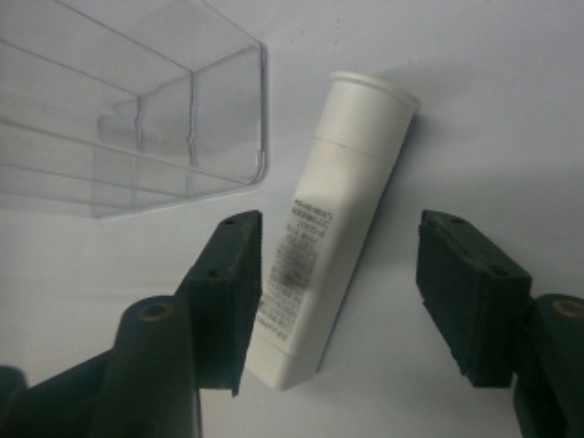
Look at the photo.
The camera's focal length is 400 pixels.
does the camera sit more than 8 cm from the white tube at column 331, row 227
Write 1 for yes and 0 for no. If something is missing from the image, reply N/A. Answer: 1
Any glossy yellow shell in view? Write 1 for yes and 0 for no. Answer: 0
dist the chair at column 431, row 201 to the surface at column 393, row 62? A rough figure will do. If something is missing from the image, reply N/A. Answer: N/A
